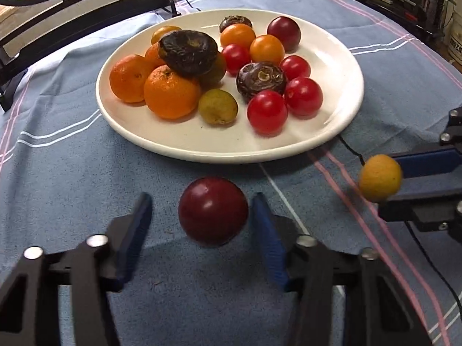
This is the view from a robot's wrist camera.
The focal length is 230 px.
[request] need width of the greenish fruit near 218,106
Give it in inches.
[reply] About 1.2 inches across.
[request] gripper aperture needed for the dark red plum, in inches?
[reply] I'd say 1.5 inches.
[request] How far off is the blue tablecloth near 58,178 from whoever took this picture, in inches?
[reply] Roughly 6.6 inches.
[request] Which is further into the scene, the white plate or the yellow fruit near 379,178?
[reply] The white plate, I'd say.
